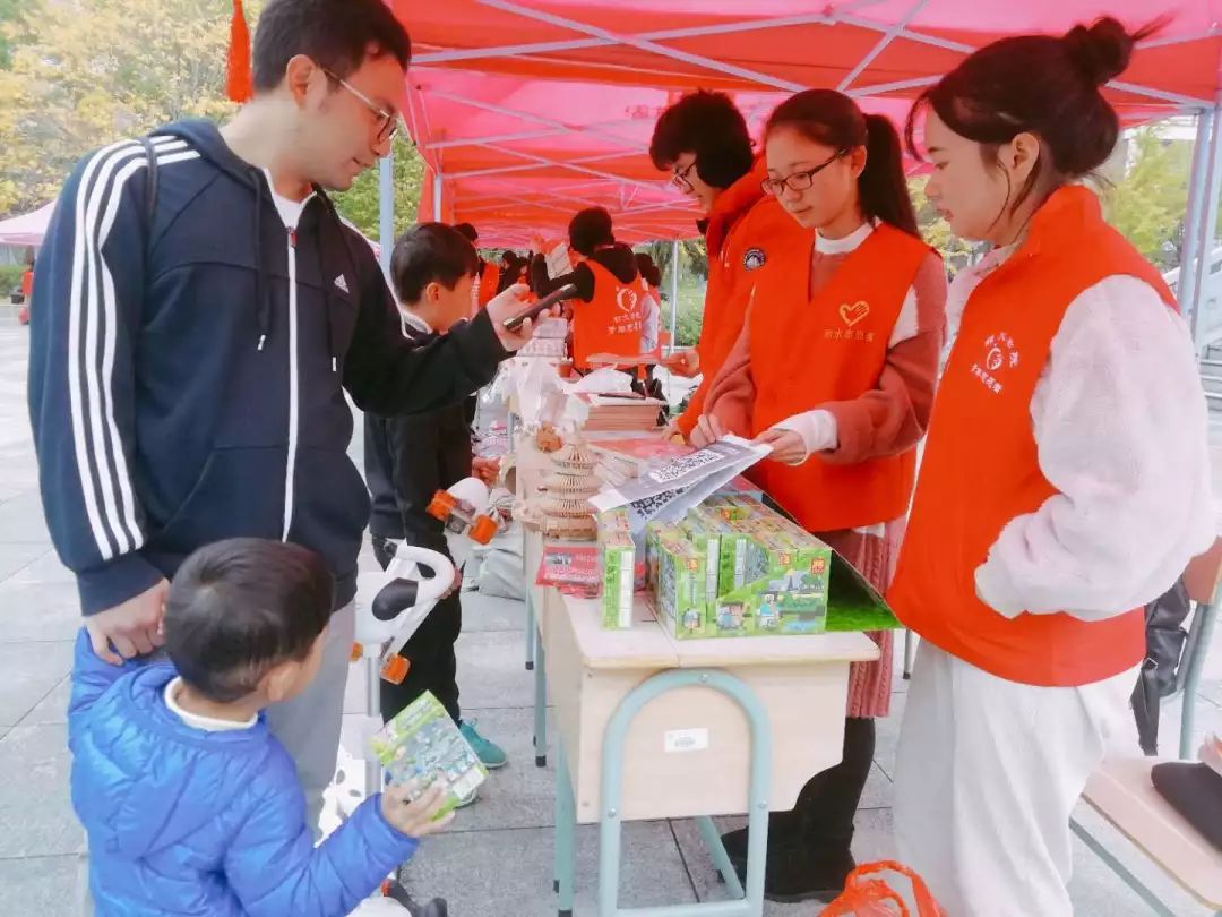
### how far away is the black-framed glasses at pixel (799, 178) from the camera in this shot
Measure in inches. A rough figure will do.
Roughly 75 inches

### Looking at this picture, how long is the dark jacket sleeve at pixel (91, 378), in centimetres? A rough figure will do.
Roughly 49 centimetres

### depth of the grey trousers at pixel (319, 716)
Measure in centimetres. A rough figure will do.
Roughly 165 centimetres

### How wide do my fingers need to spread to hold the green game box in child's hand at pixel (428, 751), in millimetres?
Roughly 118 millimetres

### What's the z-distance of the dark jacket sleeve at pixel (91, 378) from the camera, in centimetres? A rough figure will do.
Roughly 132 centimetres

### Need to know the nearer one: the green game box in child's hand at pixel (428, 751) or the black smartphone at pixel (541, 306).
The green game box in child's hand

